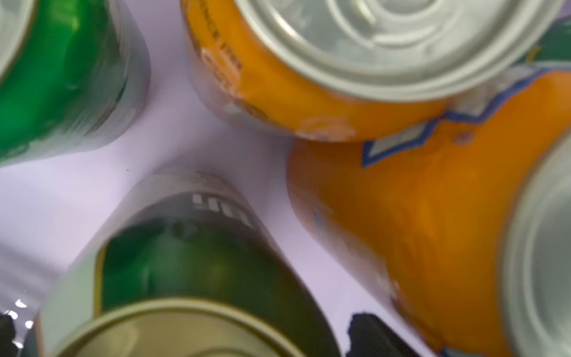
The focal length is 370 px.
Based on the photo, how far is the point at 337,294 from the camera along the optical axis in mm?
190

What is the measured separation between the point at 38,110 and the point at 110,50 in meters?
0.023

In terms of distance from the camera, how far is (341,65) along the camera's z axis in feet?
0.199

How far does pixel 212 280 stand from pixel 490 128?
0.053 meters

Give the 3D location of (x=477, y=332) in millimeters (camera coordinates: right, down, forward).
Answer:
(29, 22, 75)

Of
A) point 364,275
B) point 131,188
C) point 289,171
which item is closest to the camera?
point 364,275

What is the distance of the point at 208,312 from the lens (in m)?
0.059

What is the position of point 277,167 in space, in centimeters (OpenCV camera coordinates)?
(-0.5, -0.5, 17.6)

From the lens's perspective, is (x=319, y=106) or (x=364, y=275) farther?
(x=364, y=275)

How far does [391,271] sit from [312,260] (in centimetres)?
9.9

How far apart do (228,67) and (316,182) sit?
68 millimetres

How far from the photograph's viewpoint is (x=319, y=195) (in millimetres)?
126

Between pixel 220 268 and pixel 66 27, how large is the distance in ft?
0.156

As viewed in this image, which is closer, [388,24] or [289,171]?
[388,24]

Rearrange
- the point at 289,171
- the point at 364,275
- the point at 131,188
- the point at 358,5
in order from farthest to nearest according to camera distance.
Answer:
the point at 289,171 → the point at 131,188 → the point at 364,275 → the point at 358,5

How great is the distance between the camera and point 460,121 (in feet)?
0.256

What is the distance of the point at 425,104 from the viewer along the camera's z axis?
0.070 meters

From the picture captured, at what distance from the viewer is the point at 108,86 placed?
0.081 meters

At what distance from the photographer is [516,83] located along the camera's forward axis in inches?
3.03

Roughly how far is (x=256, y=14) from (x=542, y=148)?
0.047 metres

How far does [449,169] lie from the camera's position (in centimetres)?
7.6

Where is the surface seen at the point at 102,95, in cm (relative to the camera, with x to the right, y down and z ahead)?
(-4.4, -1.8, 8.1)
